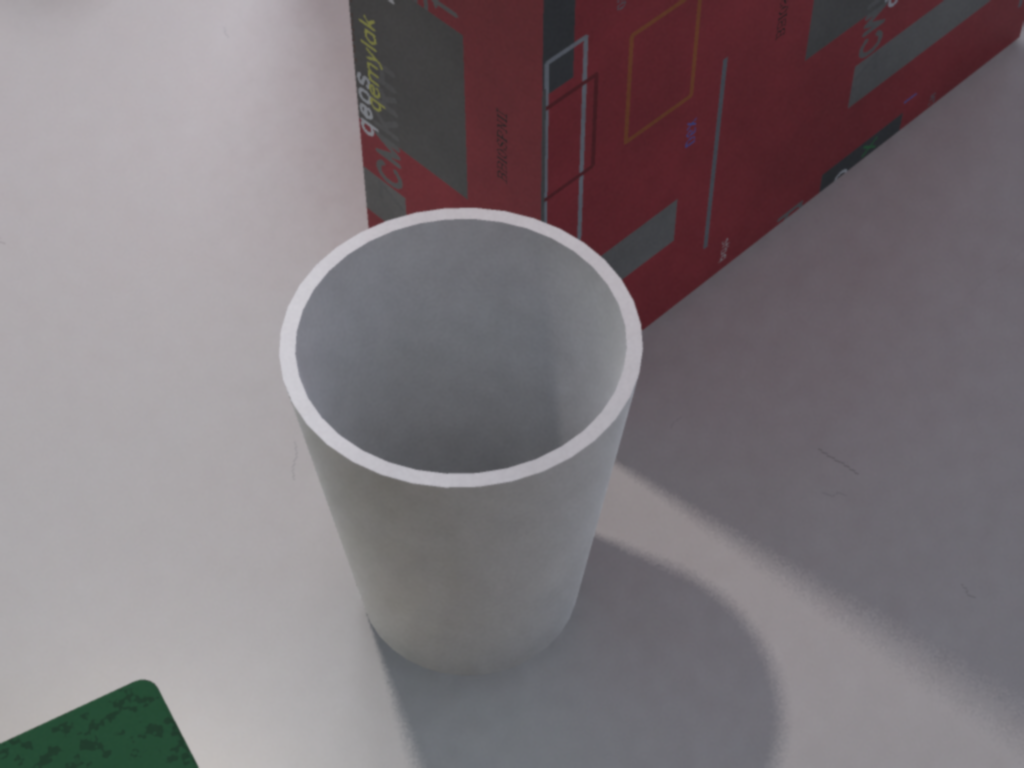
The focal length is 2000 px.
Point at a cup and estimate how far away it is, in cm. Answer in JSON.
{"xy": [459, 393], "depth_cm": 43.3}
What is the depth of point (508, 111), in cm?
40.7
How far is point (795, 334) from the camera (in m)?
0.489
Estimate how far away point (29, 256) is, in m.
0.506
